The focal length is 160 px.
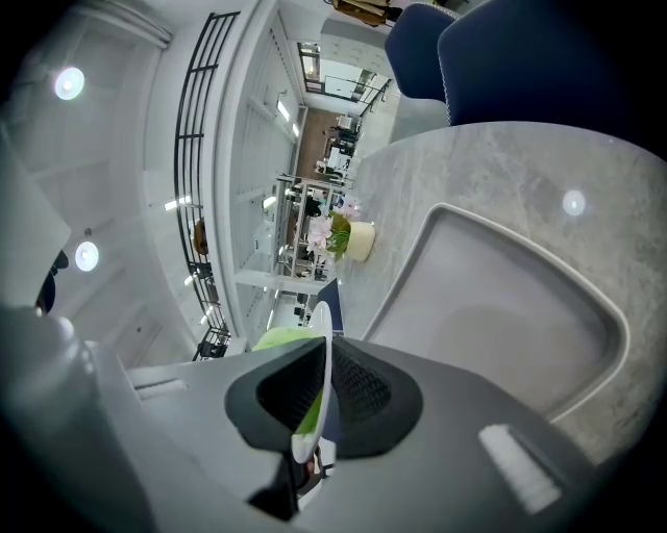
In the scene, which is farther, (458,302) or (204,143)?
(204,143)

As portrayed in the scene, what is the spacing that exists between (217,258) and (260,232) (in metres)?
1.088

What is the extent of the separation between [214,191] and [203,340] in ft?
15.704

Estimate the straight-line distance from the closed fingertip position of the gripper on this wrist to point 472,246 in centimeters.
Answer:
19.9

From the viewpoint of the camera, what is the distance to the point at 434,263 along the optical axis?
21.6 cm

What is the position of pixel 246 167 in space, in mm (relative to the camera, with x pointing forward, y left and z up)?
(2695, 1737, 1920)

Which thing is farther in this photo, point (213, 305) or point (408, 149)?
point (213, 305)

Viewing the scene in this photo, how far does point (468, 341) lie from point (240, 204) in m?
3.635

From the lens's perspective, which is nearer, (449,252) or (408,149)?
(449,252)

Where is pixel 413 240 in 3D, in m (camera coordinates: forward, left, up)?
(0.291, -0.163, 0.040)

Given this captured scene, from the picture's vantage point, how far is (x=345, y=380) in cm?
8.0

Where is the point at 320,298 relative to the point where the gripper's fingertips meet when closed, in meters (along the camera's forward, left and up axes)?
(0.845, 0.062, -0.179)

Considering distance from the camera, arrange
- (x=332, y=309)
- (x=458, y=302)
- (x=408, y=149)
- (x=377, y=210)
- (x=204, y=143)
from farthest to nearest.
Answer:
(x=204, y=143) > (x=332, y=309) > (x=377, y=210) > (x=408, y=149) > (x=458, y=302)

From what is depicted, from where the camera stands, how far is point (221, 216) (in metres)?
2.473

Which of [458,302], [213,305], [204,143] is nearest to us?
[458,302]

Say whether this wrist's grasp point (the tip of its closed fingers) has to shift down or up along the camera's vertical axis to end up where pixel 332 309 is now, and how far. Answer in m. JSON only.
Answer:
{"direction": "down", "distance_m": 0.204}

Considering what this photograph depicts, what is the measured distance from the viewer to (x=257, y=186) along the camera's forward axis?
139.95 inches

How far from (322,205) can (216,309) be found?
4334 millimetres

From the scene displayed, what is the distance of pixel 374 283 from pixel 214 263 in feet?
11.530

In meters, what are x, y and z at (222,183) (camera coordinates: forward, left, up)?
(2.200, 1.858, 1.318)

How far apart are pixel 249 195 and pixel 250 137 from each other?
1247 mm

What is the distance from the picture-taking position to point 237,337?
13.893ft

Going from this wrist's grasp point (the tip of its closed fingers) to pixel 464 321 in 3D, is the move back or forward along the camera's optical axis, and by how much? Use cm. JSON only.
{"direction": "forward", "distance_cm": 4.0}

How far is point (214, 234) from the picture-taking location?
252.7 cm

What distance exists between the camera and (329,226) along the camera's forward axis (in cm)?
45.6

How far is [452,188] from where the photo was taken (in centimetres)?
20.2

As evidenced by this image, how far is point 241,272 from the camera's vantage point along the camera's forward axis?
3259 millimetres
